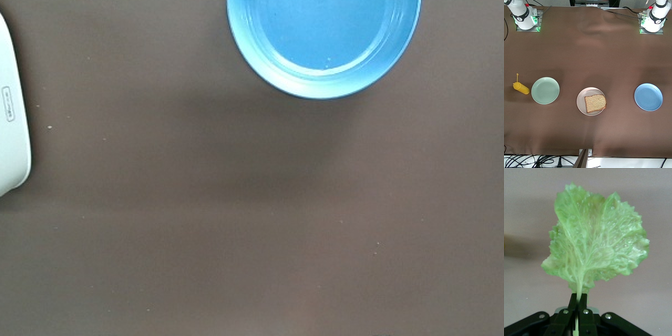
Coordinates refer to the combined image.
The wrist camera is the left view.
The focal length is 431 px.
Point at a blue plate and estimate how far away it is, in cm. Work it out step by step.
Position in the image: (325, 2)
Edge pixels: (226, 6), (420, 6)
Apparent size = 420 − 226 = 194 px
Real size ≈ 19.8 cm
Distance from the camera = focal length × real size / apparent size = 431 × 19.8 / 194 = 44.0 cm
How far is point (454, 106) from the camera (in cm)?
50.4
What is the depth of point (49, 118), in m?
0.51
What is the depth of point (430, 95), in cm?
49.9
